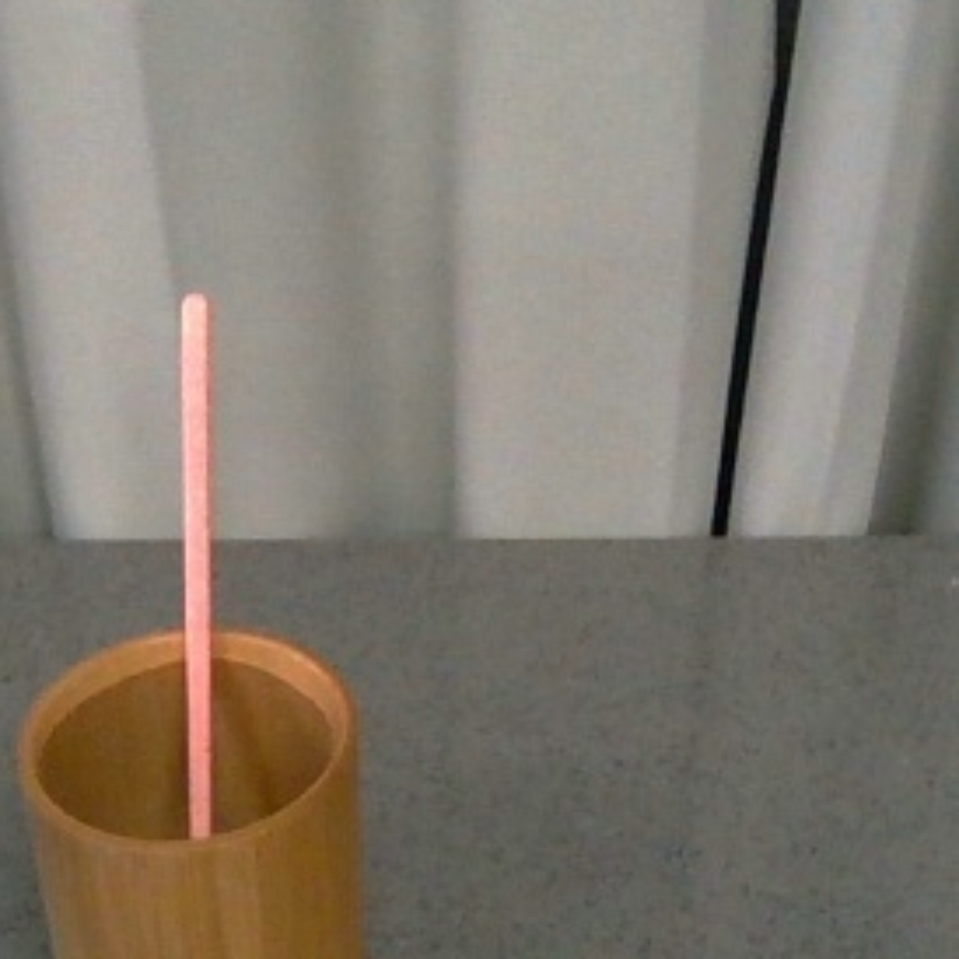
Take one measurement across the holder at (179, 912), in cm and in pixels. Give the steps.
Real size ≈ 7.5 cm
Edges: (47, 917), (359, 907)
Size in pixels = sqrt((359 - 47)^2 + (917 - 907)^2) = 312 px
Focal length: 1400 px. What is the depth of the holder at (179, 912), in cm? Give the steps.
Depth = focal length * real size / size in pixels = 1400 * 7.5 / 312 = 33.7 cm
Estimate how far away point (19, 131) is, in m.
0.56
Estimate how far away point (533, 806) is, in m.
0.49
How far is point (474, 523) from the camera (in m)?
0.66
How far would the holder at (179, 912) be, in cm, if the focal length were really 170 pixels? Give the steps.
Depth = focal length * real size / size in pixels = 170 * 7.5 / 312 = 4.1 cm
